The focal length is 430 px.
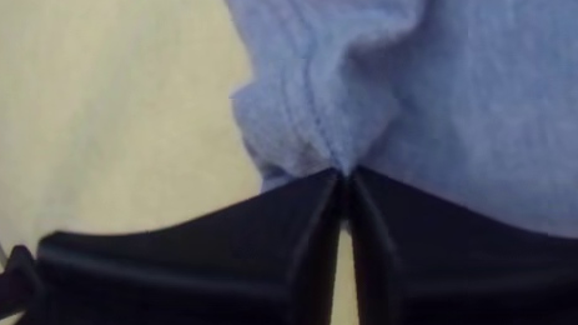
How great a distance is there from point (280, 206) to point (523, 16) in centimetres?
9.9

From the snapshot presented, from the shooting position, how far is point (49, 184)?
21.7 centimetres

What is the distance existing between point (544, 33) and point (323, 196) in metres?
0.09

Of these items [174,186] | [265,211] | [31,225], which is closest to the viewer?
[265,211]

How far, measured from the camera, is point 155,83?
0.570 feet

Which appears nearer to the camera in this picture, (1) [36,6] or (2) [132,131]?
(2) [132,131]

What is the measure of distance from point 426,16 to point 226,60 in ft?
0.25

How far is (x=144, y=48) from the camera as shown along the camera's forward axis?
174 mm

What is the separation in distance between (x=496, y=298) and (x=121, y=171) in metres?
0.18

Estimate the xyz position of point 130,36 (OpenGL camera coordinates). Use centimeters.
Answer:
(-7.2, 5.2, -17.7)

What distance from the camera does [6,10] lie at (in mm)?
222

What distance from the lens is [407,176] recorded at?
134 mm

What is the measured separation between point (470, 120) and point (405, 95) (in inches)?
0.88

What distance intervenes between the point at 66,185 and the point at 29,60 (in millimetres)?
76

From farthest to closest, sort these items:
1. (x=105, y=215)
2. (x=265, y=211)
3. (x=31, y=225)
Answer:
1. (x=31, y=225)
2. (x=105, y=215)
3. (x=265, y=211)

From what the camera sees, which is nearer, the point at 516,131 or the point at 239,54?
the point at 516,131

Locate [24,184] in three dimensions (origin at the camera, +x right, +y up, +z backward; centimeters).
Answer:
(-16.3, -2.3, -23.0)

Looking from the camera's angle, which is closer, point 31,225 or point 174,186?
point 174,186

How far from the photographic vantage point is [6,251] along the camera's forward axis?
0.838 ft

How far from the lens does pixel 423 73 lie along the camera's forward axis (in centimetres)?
12.6

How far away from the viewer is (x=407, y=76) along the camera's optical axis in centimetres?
12.6

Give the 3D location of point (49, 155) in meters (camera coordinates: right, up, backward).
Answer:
(-0.133, -0.003, -0.213)

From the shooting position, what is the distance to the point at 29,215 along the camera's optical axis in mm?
232
